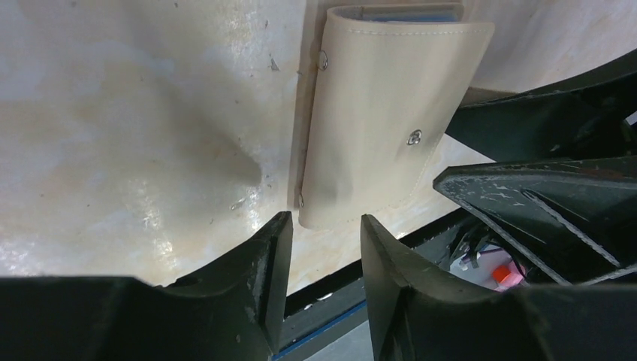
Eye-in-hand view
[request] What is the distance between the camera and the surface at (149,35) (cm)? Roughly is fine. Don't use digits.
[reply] Nine centimetres
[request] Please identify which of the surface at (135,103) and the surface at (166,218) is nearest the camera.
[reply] The surface at (135,103)
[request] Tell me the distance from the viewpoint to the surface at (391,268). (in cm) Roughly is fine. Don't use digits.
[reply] Eight centimetres
